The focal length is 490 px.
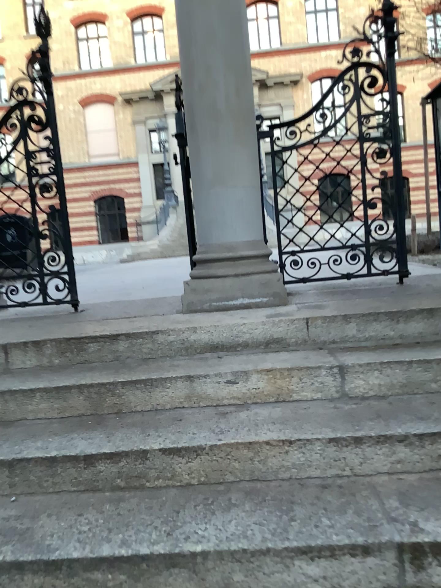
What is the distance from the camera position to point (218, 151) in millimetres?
2609

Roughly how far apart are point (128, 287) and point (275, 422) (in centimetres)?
298

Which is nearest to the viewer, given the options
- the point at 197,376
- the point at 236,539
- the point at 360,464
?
the point at 236,539

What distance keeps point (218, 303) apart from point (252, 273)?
24 cm

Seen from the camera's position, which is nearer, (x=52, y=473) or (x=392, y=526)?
(x=392, y=526)

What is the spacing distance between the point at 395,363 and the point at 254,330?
60 cm

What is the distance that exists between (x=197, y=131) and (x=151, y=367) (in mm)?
1350

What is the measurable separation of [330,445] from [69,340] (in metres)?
1.34

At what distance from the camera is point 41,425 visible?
1.81 metres

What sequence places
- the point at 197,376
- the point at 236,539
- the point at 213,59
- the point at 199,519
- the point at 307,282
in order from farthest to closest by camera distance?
the point at 307,282
the point at 213,59
the point at 197,376
the point at 199,519
the point at 236,539

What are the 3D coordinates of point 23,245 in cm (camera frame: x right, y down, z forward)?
(-134, -28, 332)

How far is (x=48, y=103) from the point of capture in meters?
3.19

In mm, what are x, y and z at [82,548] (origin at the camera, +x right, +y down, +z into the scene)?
(-354, 676, 1261)

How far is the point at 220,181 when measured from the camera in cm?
262

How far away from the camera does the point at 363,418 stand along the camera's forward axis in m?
1.60

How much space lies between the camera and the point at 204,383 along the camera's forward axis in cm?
189

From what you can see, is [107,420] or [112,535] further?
[107,420]

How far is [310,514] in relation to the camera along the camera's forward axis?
1312 millimetres

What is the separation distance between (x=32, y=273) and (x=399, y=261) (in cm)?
247

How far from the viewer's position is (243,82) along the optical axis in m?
2.62

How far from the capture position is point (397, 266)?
313 cm

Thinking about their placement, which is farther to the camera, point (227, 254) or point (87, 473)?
point (227, 254)

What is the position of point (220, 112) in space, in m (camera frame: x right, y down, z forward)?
(0.01, -0.93, 2.59)
